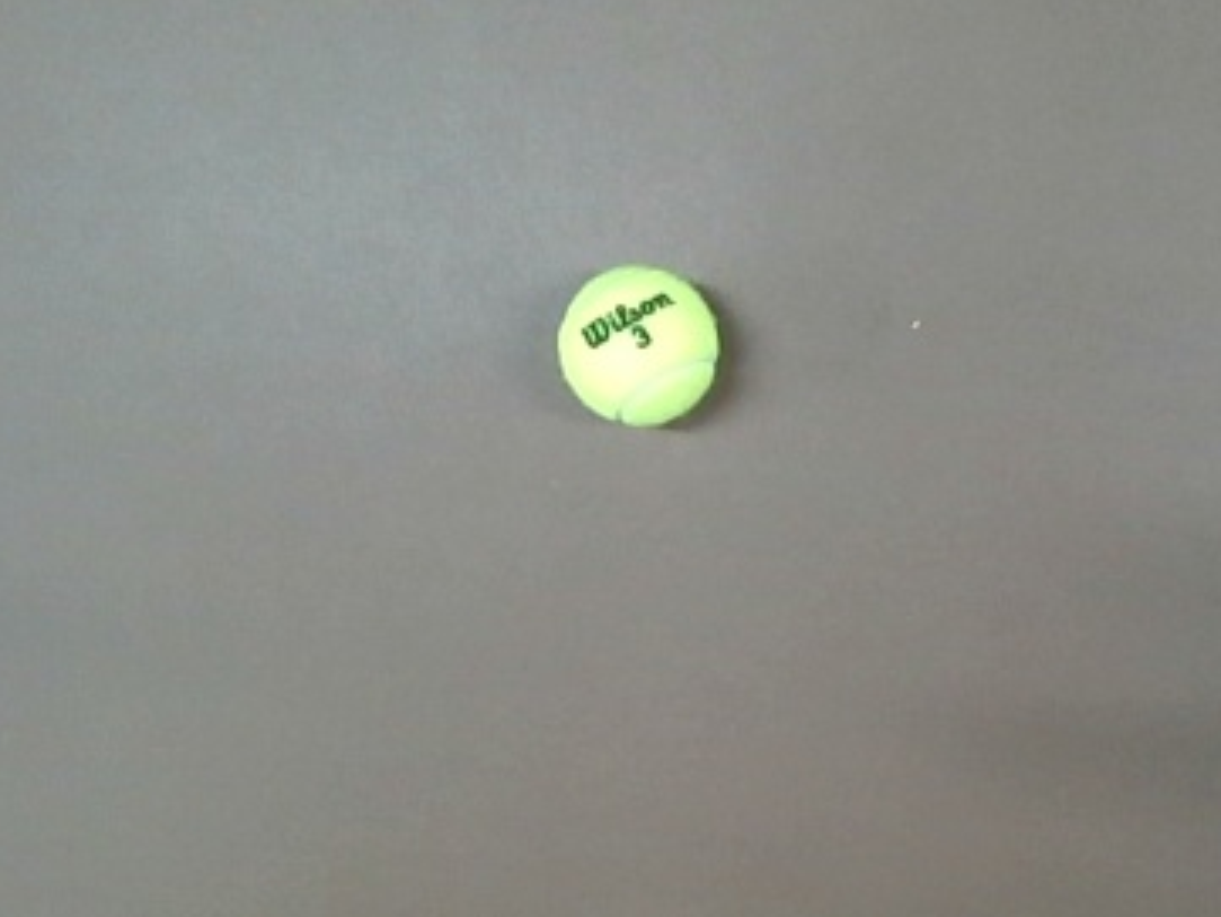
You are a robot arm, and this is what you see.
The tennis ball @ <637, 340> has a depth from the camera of 21.5 inches.
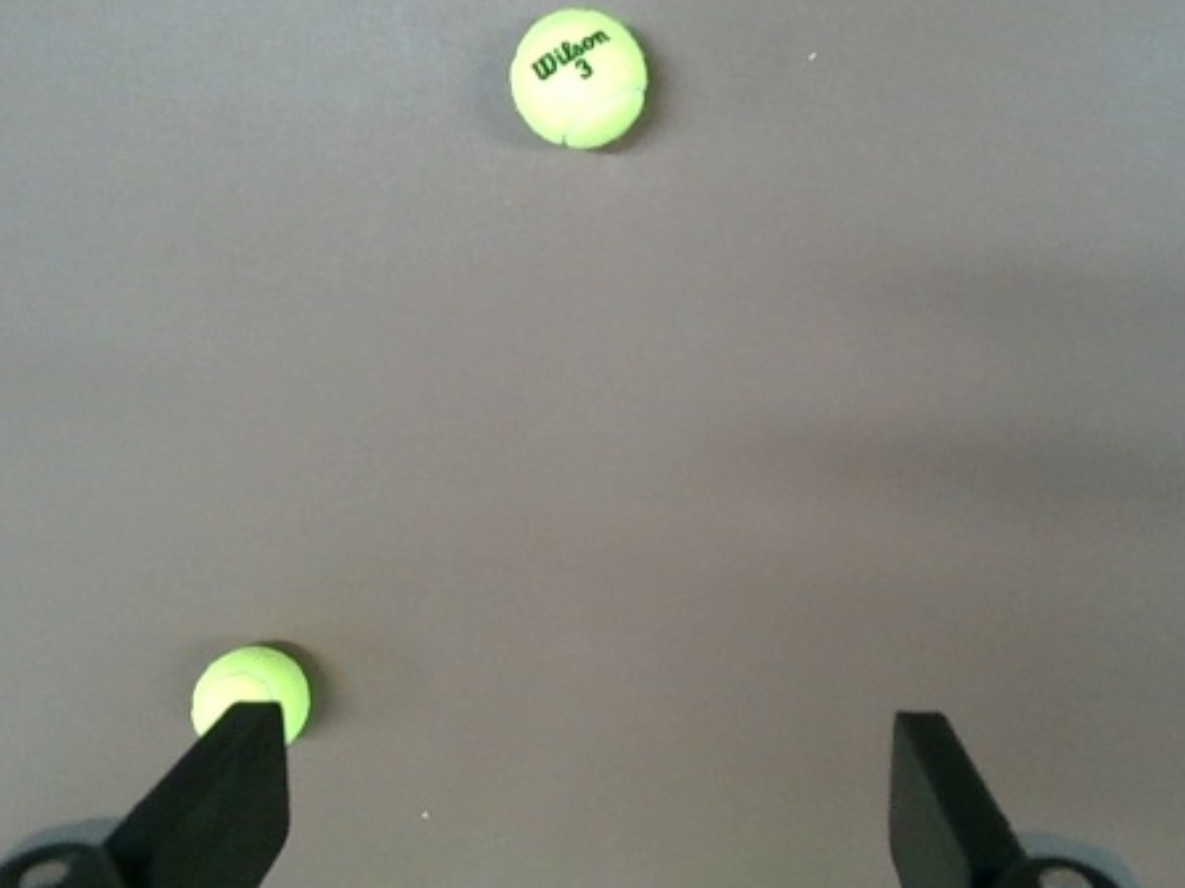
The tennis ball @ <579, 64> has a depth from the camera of 19.5 inches.
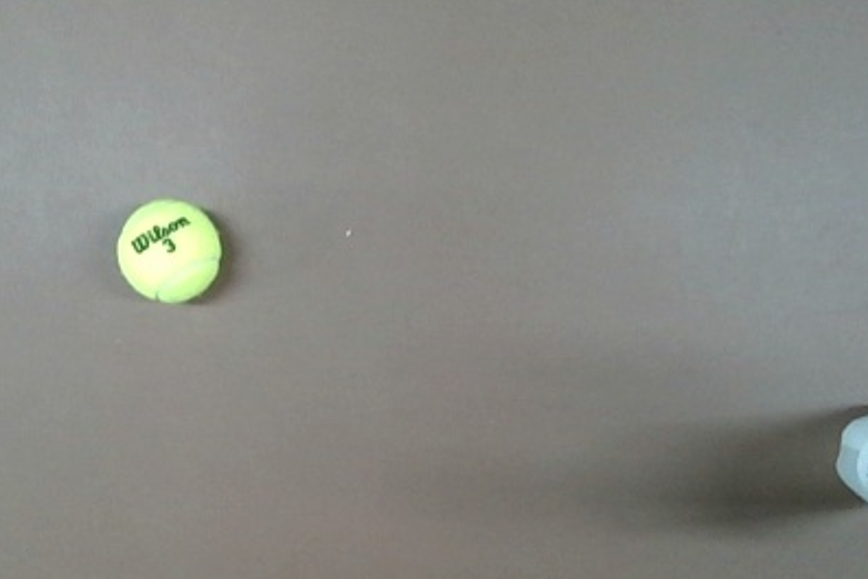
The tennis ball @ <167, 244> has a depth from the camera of 21.6 inches.
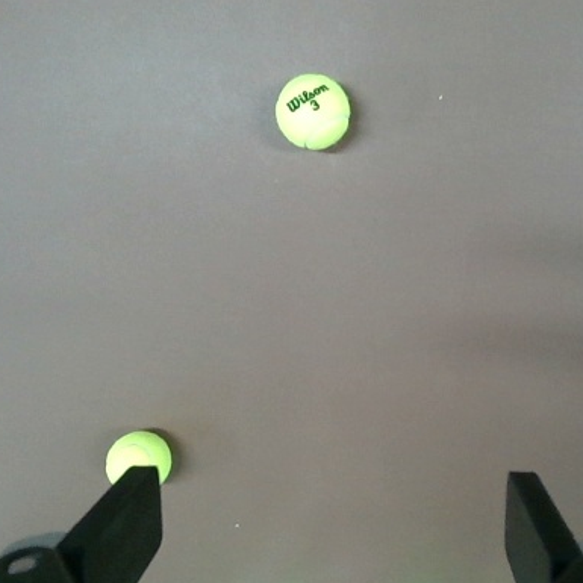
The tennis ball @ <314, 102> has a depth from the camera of 20.5 inches.
